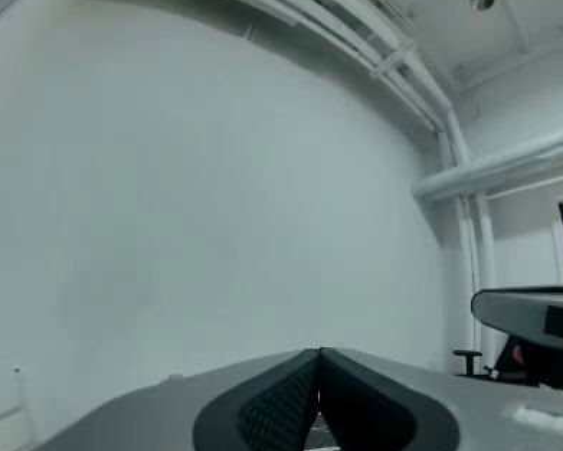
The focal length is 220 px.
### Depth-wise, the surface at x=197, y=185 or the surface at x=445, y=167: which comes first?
surface at x=197, y=185

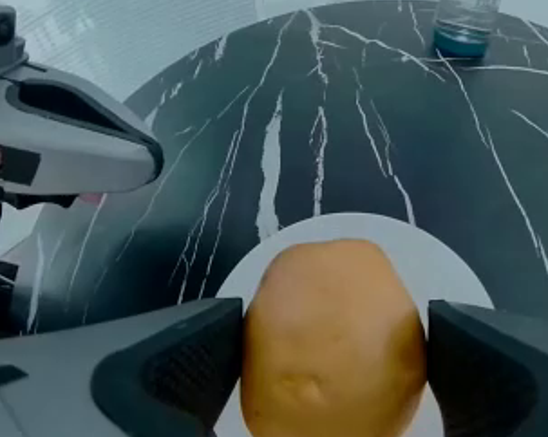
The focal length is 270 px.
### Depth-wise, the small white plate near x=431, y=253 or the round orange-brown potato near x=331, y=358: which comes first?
round orange-brown potato

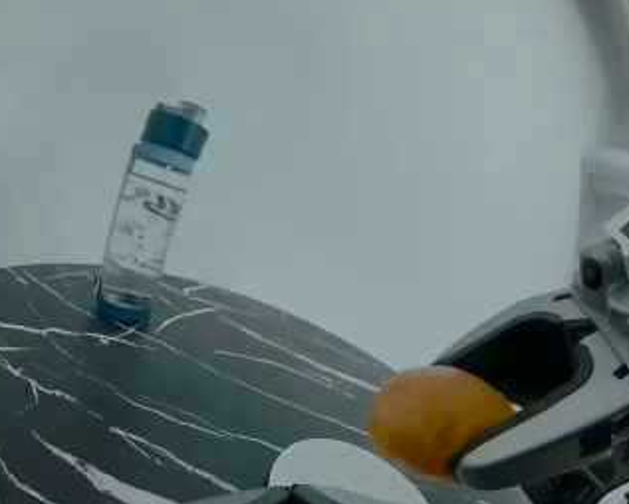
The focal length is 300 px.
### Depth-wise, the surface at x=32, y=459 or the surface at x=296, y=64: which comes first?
surface at x=32, y=459

